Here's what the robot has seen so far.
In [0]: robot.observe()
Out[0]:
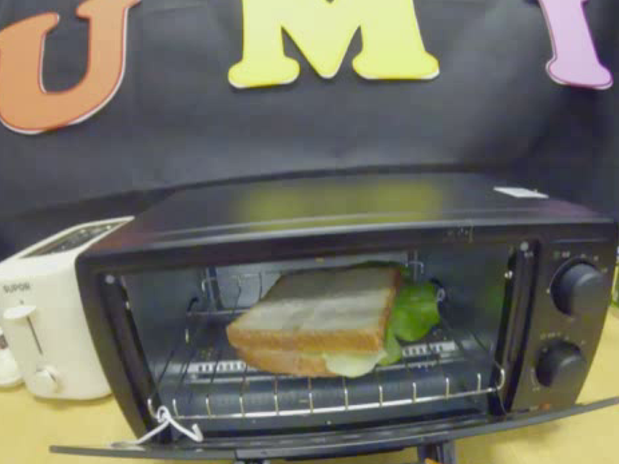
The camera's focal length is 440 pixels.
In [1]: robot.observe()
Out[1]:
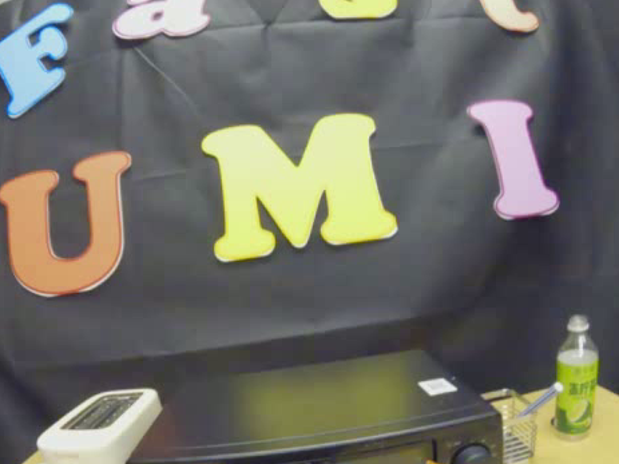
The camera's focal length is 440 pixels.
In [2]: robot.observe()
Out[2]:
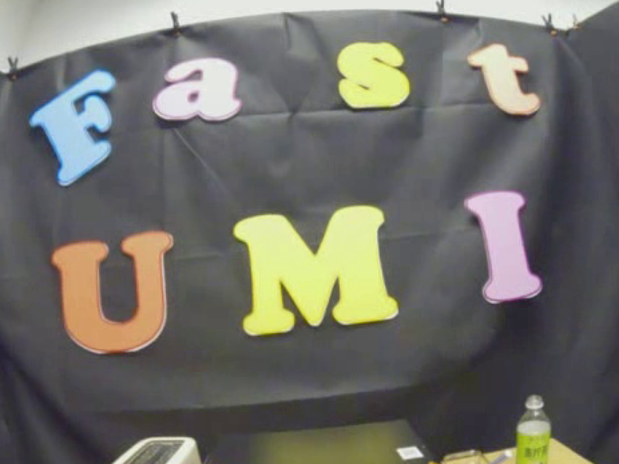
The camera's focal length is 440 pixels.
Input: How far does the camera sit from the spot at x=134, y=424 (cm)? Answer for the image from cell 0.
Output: 23.6
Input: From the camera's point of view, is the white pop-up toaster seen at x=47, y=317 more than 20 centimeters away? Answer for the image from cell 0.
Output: Yes
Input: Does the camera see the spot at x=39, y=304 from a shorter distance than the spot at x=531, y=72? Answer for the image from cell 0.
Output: Yes
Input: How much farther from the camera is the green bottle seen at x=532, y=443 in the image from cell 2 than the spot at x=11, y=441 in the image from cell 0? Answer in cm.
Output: 28.4
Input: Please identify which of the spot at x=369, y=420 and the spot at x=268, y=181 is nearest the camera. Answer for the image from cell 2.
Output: spot at x=369, y=420
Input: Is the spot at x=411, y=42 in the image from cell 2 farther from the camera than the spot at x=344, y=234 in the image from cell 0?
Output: Yes
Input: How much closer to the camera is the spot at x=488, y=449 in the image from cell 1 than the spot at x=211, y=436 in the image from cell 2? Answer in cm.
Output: 53.9
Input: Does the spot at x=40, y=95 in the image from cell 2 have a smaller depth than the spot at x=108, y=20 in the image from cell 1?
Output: No
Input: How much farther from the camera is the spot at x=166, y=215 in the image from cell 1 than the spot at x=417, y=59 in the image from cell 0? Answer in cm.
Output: 13.3
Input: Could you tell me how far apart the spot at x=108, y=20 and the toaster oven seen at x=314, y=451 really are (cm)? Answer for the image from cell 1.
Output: 117.2
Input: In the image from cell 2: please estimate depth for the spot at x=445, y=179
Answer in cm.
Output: 107.8
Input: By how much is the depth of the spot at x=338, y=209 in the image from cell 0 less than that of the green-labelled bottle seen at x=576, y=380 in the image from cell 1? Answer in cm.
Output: 20.0
